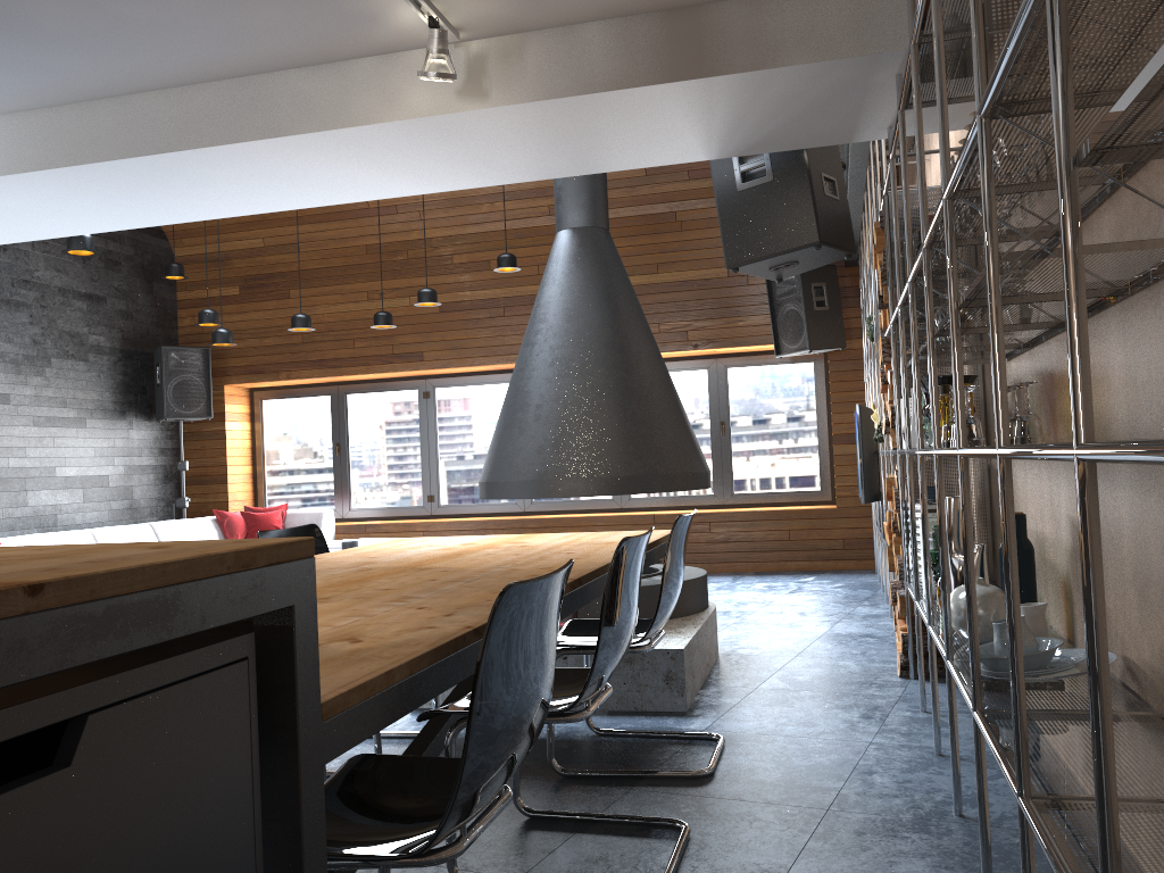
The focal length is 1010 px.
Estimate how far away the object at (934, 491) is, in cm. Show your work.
Edge pixels: (885, 486), (959, 485)
Real size ≈ 33.7 cm
Size in the image = √((959 - 885)² + (486 - 485)²) = 74 px
Distance = focal length · real size / size in the image = 1010 · 33.7 / 74 = 460.0 cm
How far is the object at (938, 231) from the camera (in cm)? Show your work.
Edge pixels: (943, 199), (938, 252)
Real size ≈ 16.6 cm
Size in the image = √((943 - 938)² + (252 - 199)²) = 53 px
Distance = focal length · real size / size in the image = 1010 · 16.6 / 53 = 316.3 cm
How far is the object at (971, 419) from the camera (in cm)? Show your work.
Edge pixels: (975, 384), (971, 447)
Real size ≈ 17.8 cm
Size in the image = √((975 - 971)² + (447 - 384)²) = 63 px
Distance = focal length · real size / size in the image = 1010 · 17.8 / 63 = 285.4 cm
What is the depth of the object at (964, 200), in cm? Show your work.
Edge pixels: (967, 162), (965, 240)
Real size ≈ 20.8 cm
Size in the image = √((967 - 965)² + (240 - 162)²) = 78 px
Distance = focal length · real size / size in the image = 1010 · 20.8 / 78 = 269.3 cm
